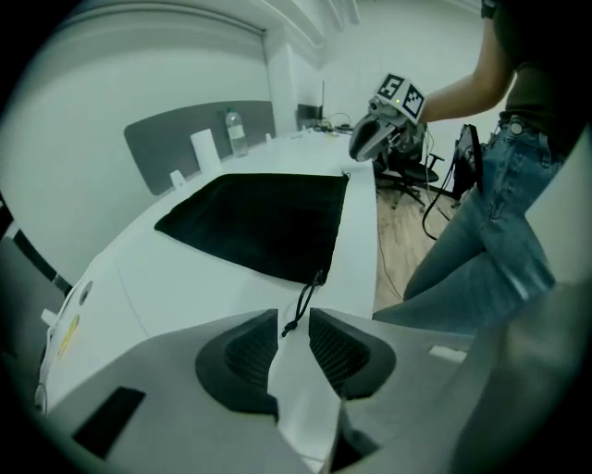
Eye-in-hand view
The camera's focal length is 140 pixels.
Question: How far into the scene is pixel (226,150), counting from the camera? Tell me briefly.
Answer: Pixel (226,150) sits about 513 mm away.

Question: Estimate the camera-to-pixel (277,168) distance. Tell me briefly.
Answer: It's 368 mm away.

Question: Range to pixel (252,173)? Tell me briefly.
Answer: It's roughly 344 mm from the lens.

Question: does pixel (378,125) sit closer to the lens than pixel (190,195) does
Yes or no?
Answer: yes

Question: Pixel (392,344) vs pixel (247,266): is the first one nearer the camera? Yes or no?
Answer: yes

